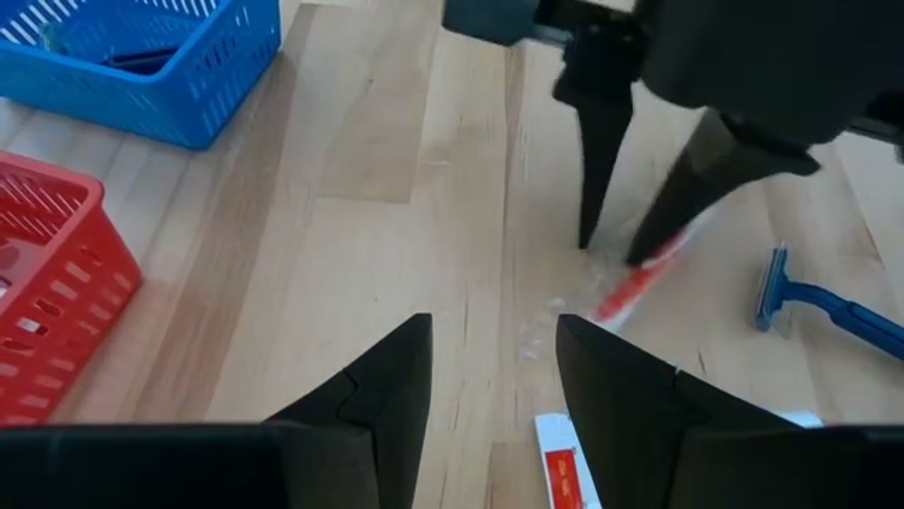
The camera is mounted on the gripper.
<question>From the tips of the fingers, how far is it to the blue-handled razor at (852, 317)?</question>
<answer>From the fingertips, the distance to the blue-handled razor at (852, 317) comes to 6.9 inches.</answer>
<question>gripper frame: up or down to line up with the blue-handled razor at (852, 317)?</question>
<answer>In the tool frame, the vertical direction toward the blue-handled razor at (852, 317) is down.</answer>
